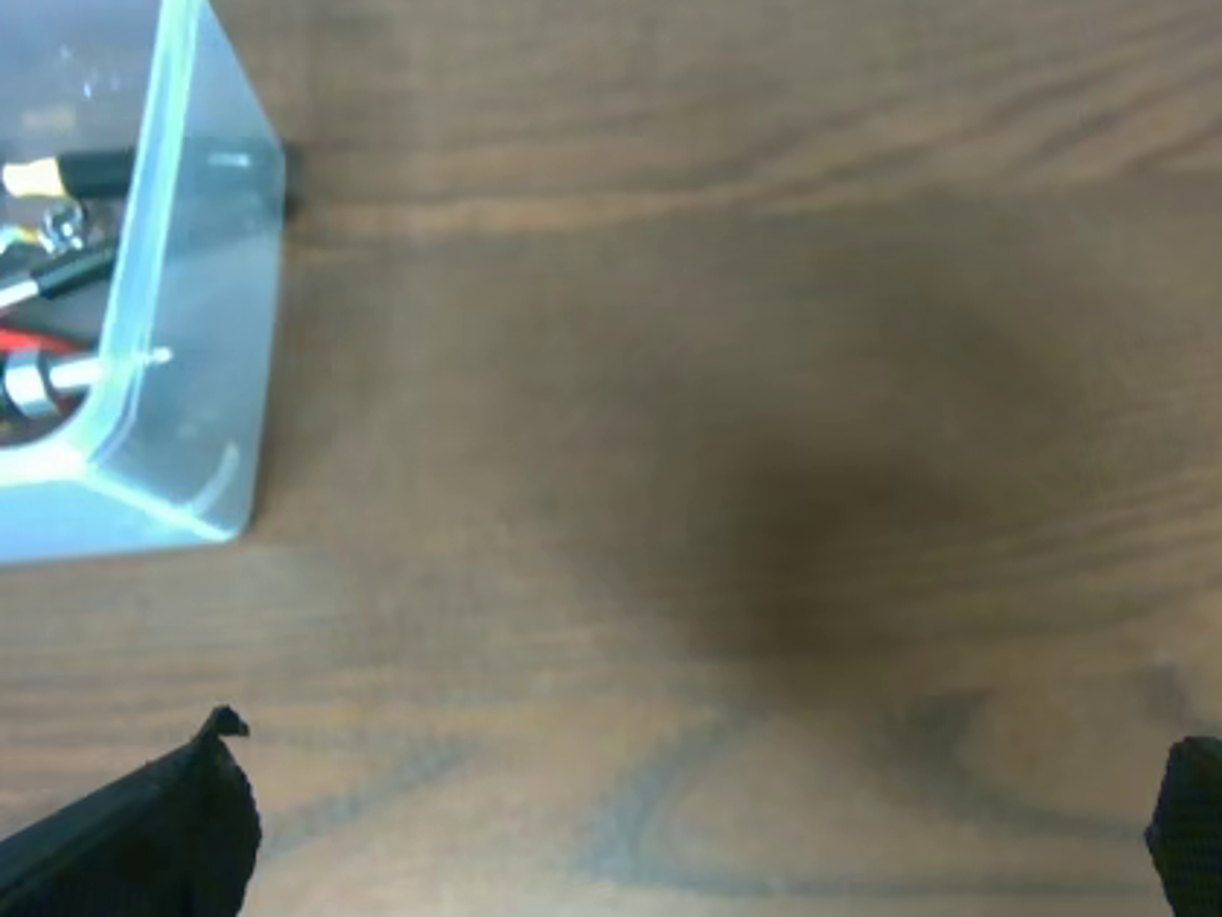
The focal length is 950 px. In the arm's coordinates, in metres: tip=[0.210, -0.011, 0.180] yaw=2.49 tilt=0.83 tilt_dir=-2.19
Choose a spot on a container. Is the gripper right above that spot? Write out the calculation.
Container: at (36, 50)
Going straight down, the gripper lands at: (717, 852)
Error right in the picture ≈ -0.230 m
Error up in the picture ≈ 0.249 m
Picture right, in the arm's axes = (cos(yaw), sin(yaw)) = (cos(2.49), sin(2.49)) = (-0.795, 0.606)
Picture up, in the arm's axes = (-sin(yaw), cos(yaw)) = (-0.606, -0.795)
Move = error right * picture right + error up * picture up = -0.230 * (-0.795, 0.606) + 0.249 * (-0.606, -0.795) = (0.032, -0.337) m
Target = tip + move = (0.210, -0.011) + (0.032, -0.337) = (0.242, -0.348) m
Length of the move = sqrt(0.032^2 + (-0.337)^2) = 0.339 m
Lined up (within 0.02 m)? 0.339 >= 0.02, so no
